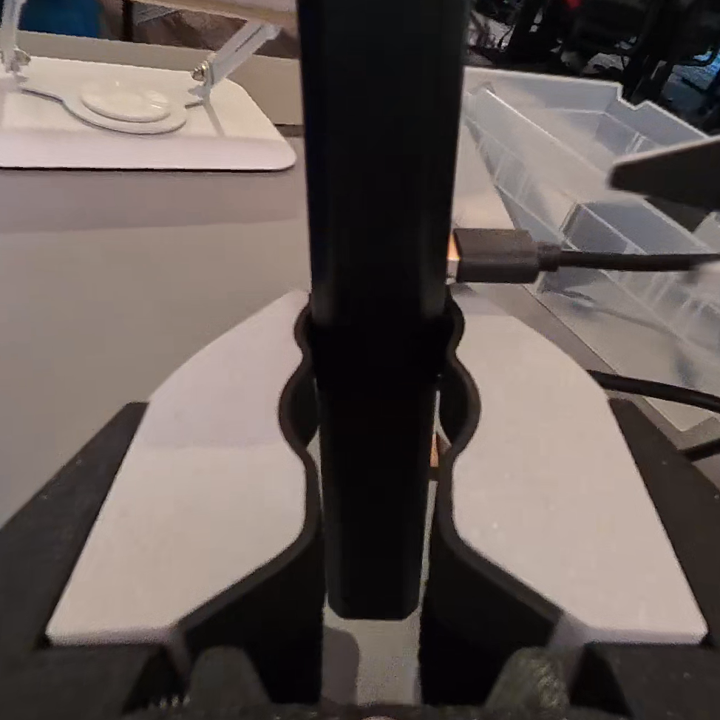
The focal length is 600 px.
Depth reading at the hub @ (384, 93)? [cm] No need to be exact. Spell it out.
Eight centimetres.
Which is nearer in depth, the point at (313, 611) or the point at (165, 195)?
The point at (313, 611).
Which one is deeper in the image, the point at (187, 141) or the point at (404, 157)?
The point at (187, 141).
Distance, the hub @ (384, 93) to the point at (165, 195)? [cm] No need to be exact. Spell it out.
Thirty-four centimetres.
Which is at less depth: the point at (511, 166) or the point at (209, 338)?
The point at (209, 338).
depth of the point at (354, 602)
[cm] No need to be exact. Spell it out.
Fourteen centimetres.
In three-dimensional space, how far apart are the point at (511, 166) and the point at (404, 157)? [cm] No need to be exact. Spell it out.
Thirty-four centimetres.
